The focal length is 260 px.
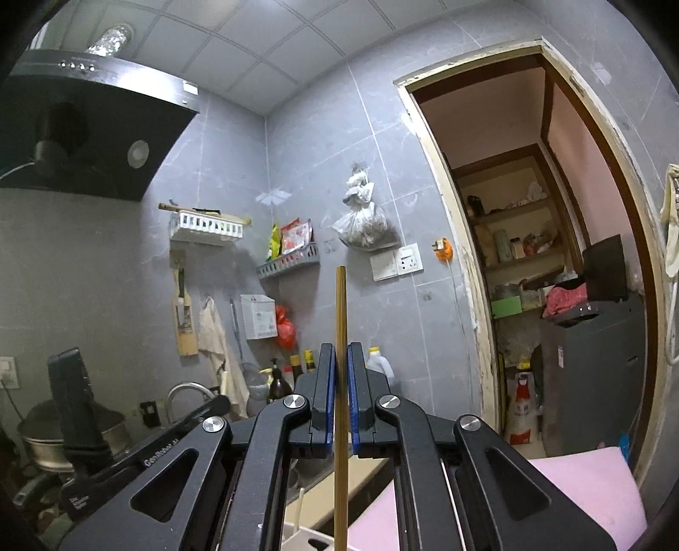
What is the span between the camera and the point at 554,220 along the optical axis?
4.765 feet

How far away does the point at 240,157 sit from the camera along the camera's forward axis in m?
1.10

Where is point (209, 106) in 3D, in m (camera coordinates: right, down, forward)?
(-0.638, -0.884, 0.971)

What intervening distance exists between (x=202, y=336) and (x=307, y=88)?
4.297ft

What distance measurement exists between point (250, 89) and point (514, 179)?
2.00 metres

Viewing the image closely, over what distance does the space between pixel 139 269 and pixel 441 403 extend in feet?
3.43

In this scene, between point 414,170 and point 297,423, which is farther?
point 414,170

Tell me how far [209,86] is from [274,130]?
0.47m

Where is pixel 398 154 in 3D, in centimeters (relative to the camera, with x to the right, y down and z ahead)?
(21.9, -45.8, 83.4)

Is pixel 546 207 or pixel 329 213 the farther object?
pixel 546 207

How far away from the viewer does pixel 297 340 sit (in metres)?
1.07

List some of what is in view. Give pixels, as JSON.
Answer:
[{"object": "darker brown chopstick", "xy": [341, 305]}]

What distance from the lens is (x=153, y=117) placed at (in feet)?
1.22

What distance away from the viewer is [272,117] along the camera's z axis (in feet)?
4.14

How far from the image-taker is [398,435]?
6.5 cm

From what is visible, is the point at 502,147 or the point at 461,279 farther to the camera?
the point at 502,147

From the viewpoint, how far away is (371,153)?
0.89 m

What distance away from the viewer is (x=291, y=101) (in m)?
1.18
